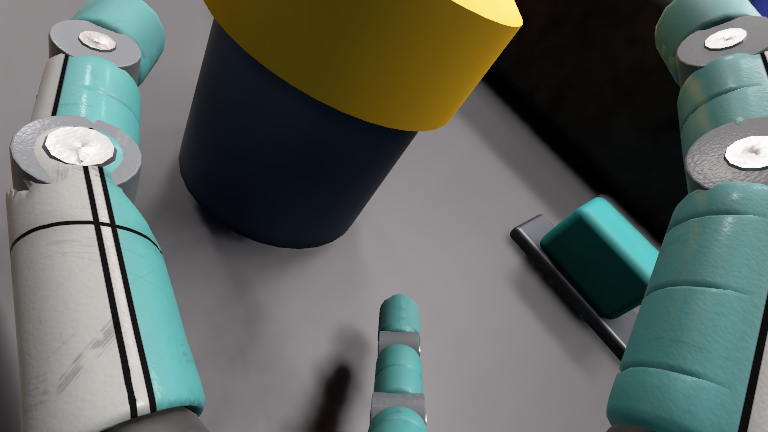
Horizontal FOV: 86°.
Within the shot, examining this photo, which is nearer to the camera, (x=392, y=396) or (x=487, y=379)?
(x=392, y=396)

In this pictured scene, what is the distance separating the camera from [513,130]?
526 millimetres

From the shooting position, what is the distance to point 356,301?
0.22 metres

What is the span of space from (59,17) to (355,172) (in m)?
0.21

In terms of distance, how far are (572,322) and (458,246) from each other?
0.349 ft

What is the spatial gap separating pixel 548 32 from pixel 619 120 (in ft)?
0.48

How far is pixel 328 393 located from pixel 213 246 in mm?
88

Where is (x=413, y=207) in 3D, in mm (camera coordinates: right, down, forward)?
(22, -6, 305)

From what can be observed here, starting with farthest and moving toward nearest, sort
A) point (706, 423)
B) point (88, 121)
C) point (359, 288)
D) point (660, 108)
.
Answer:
point (660, 108)
point (359, 288)
point (88, 121)
point (706, 423)

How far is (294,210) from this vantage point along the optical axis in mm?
199

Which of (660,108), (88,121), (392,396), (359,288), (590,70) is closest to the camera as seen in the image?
(88,121)

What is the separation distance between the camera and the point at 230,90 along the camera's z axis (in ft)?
0.56

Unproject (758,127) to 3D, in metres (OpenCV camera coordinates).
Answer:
(0.059, -0.014, 0.065)

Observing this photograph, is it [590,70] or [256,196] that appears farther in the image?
[590,70]

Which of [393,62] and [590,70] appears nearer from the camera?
[393,62]

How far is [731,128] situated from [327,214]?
16.6 cm

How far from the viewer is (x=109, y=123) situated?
2.95 inches

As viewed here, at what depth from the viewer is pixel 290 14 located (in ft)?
0.43

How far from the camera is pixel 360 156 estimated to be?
0.600 feet

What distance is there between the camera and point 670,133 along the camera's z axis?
47.2 cm

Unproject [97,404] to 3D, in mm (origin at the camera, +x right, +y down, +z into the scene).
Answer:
(-33, 22, 47)

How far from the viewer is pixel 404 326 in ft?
0.56

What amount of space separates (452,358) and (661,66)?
1.439 feet
